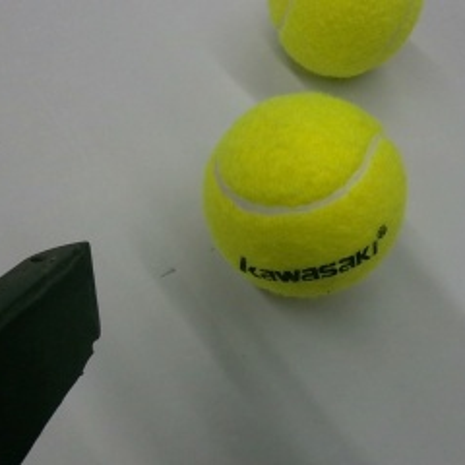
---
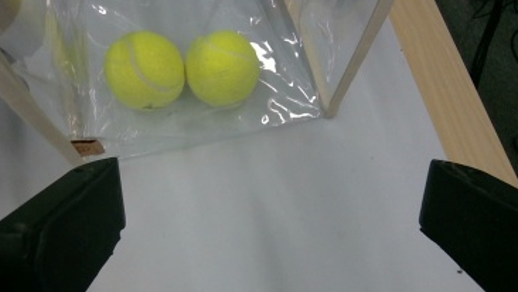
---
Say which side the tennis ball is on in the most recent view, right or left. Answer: left
